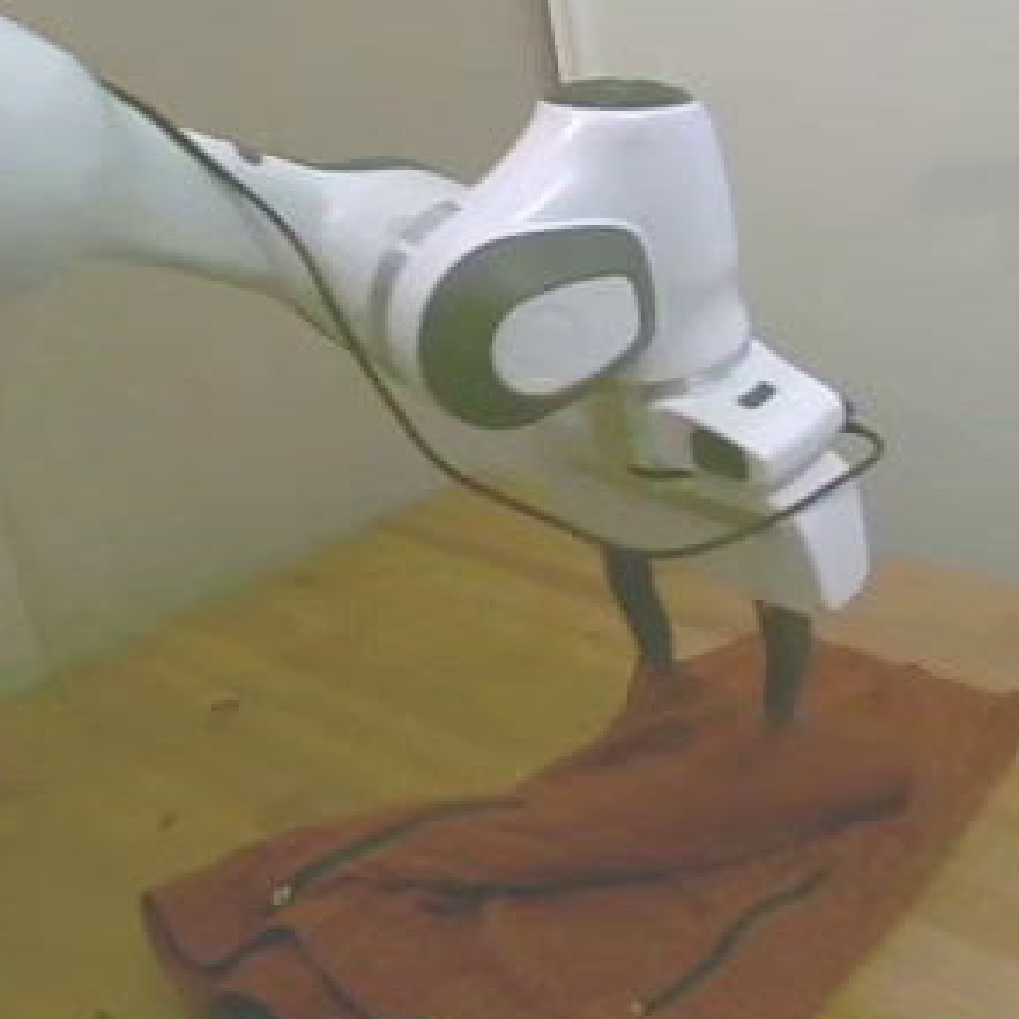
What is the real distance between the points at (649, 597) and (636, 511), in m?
0.070
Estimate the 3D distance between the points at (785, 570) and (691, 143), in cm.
20.9
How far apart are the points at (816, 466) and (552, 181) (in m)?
0.182
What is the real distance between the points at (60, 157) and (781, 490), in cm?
33.2
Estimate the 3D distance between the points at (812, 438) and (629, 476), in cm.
12.5
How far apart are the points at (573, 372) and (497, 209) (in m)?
0.075
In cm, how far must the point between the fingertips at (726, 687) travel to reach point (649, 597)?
6.6
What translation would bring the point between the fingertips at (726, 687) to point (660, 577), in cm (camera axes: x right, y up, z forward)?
-3.7, 6.2, 0.2
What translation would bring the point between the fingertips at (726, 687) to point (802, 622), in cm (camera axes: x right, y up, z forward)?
3.7, 5.0, -6.1
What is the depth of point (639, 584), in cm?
75.5
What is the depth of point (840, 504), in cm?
63.7
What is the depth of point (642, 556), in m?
0.748
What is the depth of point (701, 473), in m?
0.647
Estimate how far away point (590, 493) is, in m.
0.736
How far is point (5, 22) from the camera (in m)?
0.449
